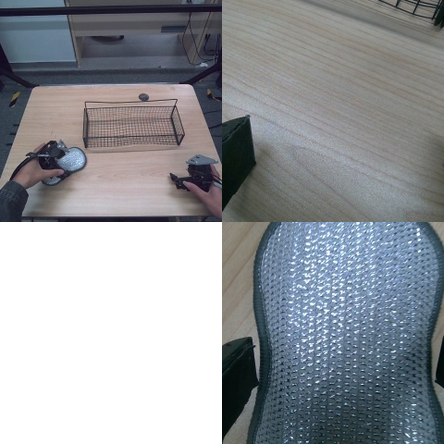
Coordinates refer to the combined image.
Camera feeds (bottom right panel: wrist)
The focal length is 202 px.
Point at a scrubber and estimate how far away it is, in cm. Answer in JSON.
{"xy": [345, 337], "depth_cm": 9.5}
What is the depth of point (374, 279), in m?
0.097
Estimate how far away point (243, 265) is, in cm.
11.8
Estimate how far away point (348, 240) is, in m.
0.097
